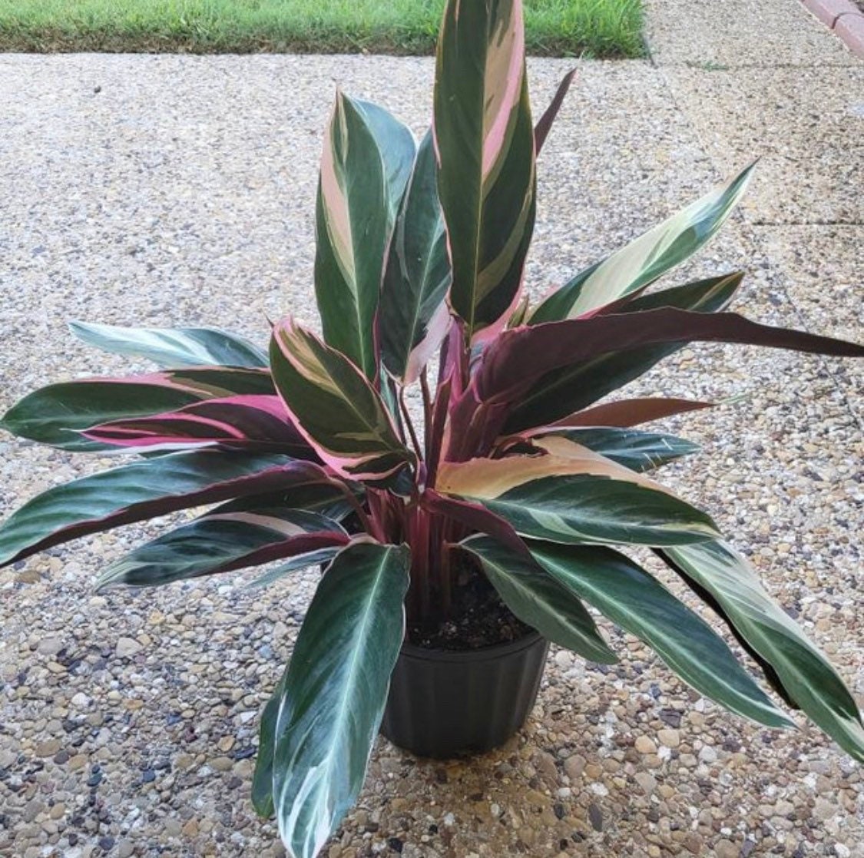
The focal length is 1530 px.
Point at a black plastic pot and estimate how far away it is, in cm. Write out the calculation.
Location: (462, 697)
Opposite edges: (381, 726), (544, 665)
Size in the image = √((544 − 381)² + (726 − 665)²) = 174 px
Physical size ≈ 19.4 cm
Distance from the camera = focal length × physical size ÷ size in the image = 1530 × 19.4 ÷ 174 = 170.6 cm
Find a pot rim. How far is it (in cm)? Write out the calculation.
Location: (470, 654)
Opposite edges: (399, 656), (543, 638)
Size in the image = √((543 − 399)² + (656 − 638)²) = 145 px
Physical size ≈ 15.4 cm
Distance from the camera = focal length × physical size ÷ size in the image = 1530 × 15.4 ÷ 145 = 162.5 cm
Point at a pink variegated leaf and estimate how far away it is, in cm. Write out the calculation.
Location: (357, 222)
Opposite edges: (346, 354), (367, 103)
Size in the image = √((367 − 346)² + (354 − 103)²) = 252 px
Physical size ≈ 24.8 cm
Distance from the camera = focal length × physical size ÷ size in the image = 1530 × 24.8 ÷ 252 = 150.6 cm
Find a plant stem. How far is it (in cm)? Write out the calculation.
Location: (426, 405)
Opposite edges: (424, 366), (428, 457)
Size in the image = √((428 − 424)² + (457 − 366)²) = 91 px
Physical size ≈ 9.6 cm
Distance from the camera = focal length × physical size ÷ size in the image = 1530 × 9.6 ÷ 91 = 161.4 cm
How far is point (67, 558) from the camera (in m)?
2.141
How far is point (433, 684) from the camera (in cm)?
167.0
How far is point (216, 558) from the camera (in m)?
1.476
